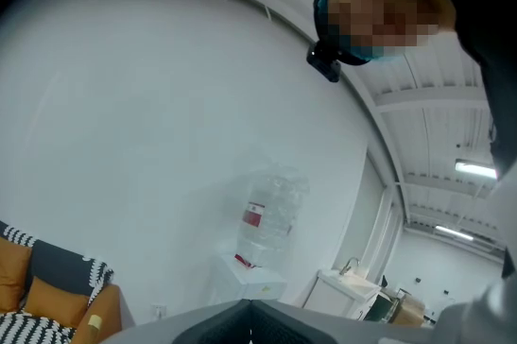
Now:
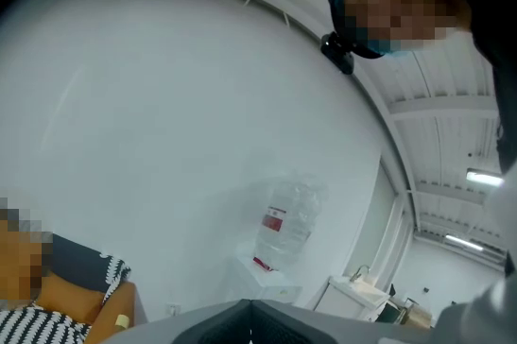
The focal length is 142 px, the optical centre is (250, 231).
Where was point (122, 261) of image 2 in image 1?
[104, 263]
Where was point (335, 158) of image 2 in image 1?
[318, 151]
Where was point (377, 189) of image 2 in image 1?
[364, 182]
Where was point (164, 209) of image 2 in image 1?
[143, 209]
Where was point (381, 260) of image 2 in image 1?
[371, 252]
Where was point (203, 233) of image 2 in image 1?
[183, 232]
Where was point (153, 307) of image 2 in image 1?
[139, 309]
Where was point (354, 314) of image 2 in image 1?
[345, 308]
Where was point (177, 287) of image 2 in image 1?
[161, 288]
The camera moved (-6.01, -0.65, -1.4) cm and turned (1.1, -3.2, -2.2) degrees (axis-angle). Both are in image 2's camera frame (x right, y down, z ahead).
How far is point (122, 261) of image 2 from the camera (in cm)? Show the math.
In image 1: (104, 263)
Lens distortion: too large to triangulate
Depth ≈ 58.6 cm
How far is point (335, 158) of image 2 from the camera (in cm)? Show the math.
In image 1: (318, 151)
Lens distortion: too large to triangulate
Depth ≈ 96.2 cm
